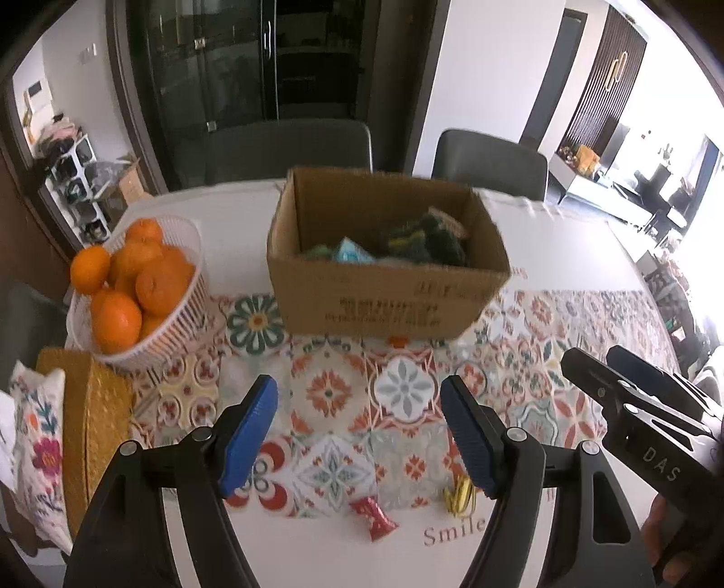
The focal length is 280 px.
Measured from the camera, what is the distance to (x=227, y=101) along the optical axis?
995 millimetres

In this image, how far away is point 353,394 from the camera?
1.043ft

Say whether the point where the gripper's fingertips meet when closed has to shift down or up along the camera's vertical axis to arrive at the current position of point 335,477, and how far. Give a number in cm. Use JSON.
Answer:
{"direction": "down", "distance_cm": 15.3}

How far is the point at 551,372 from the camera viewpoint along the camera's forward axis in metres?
0.35

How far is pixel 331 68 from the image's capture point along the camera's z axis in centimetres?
207.1

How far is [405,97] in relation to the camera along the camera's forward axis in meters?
1.18

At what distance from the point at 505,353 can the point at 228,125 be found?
155.5 cm

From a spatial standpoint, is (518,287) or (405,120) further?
(405,120)

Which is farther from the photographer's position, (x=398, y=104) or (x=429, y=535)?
(x=398, y=104)

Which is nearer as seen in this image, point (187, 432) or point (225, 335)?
point (187, 432)

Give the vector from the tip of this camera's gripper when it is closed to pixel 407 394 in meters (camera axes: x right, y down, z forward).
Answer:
(0.059, 0.070, 0.193)

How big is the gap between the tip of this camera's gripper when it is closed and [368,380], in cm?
20.5

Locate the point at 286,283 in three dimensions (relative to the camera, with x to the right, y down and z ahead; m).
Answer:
(-0.067, -0.022, 0.253)

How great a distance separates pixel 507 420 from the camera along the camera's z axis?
30.8cm

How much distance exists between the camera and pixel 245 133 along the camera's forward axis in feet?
1.51

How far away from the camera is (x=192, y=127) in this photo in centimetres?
106.3

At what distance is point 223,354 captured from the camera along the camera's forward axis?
1.075 feet

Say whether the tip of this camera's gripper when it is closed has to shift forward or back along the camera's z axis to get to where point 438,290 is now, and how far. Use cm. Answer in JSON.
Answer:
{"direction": "forward", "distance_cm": 12.5}

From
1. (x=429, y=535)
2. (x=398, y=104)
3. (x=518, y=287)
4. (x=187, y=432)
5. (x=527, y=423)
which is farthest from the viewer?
(x=398, y=104)

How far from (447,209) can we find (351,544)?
426 millimetres

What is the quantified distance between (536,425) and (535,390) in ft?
0.18

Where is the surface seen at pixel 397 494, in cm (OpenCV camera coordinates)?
(4.3, 20.9, 25.9)

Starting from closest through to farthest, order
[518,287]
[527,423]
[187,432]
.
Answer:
[187,432], [527,423], [518,287]

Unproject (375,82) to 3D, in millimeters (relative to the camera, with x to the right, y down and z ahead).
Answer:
(90, -1184, 1109)

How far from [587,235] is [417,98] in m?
0.97

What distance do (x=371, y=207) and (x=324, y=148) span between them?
0.886ft

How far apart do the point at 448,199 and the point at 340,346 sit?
0.24 metres
